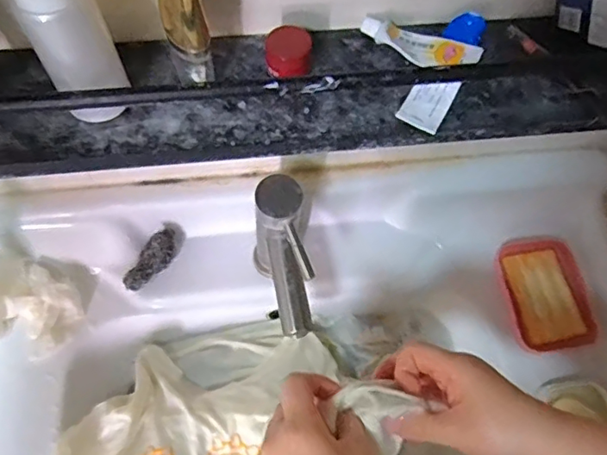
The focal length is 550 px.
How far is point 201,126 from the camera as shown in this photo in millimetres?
374

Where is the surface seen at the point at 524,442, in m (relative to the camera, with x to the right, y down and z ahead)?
(0.143, 0.139, 0.353)

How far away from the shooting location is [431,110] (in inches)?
15.12

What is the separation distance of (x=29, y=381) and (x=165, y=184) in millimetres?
262

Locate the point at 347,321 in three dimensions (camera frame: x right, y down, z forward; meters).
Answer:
(0.055, 0.118, 0.685)

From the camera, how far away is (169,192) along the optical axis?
612mm

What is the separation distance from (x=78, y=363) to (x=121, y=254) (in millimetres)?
130

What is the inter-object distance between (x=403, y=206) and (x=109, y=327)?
1.229ft

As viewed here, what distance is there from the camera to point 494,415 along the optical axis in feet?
1.185

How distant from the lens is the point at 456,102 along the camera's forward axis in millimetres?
387

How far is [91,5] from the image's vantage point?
12.26 inches

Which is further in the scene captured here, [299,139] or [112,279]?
[112,279]

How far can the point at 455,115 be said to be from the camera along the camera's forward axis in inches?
15.22

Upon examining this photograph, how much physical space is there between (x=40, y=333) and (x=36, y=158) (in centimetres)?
30.9

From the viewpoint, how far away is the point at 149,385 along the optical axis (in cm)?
61.0

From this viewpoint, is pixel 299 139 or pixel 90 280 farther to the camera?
pixel 90 280

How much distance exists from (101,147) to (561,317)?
0.525m

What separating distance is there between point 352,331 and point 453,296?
0.135 m

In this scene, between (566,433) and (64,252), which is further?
(64,252)

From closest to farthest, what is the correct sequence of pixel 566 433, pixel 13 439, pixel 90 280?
1. pixel 566 433
2. pixel 13 439
3. pixel 90 280

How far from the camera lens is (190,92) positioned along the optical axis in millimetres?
334

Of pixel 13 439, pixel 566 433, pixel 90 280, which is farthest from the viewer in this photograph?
pixel 90 280

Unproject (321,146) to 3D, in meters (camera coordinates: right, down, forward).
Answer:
(0.012, -0.056, 0.377)
